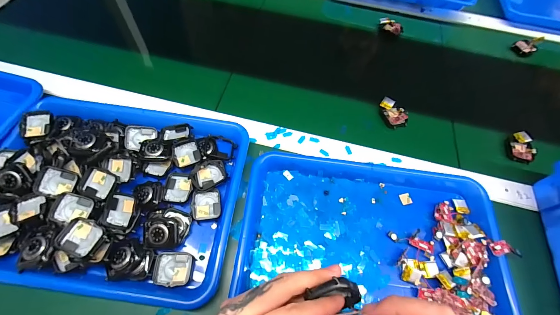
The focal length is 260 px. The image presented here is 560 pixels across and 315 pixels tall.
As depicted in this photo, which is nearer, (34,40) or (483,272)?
(483,272)

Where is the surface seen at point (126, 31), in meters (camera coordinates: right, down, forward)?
(-0.481, -0.395, 0.814)

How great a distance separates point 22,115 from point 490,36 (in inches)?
34.49

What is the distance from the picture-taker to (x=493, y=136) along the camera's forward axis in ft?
1.45

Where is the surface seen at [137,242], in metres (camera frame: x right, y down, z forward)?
(-0.176, 0.105, 0.321)

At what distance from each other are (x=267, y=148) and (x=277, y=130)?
38mm

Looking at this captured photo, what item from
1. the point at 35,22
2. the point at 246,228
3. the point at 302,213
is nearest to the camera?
the point at 246,228

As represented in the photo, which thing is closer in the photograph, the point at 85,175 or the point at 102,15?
the point at 85,175

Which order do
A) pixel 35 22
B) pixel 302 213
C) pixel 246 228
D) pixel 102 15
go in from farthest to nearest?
pixel 102 15 → pixel 35 22 → pixel 302 213 → pixel 246 228

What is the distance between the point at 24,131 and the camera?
364 millimetres

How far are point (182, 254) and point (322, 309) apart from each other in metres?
0.20

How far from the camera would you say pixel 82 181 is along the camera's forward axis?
1.095ft

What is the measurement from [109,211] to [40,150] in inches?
4.91

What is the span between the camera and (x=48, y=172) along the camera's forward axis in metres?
0.33

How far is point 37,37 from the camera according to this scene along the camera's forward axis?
63.0cm

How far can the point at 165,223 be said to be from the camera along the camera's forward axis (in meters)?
0.32

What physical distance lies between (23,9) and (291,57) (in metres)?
0.81

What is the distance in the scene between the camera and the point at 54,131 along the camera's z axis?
1.218 feet

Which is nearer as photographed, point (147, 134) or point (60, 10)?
point (147, 134)

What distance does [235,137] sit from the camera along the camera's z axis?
0.39 metres

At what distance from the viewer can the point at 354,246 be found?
34.3 centimetres

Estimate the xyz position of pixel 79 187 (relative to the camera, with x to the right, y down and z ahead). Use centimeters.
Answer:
(-25.4, 3.8, 33.1)

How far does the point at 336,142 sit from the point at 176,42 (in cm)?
90.8
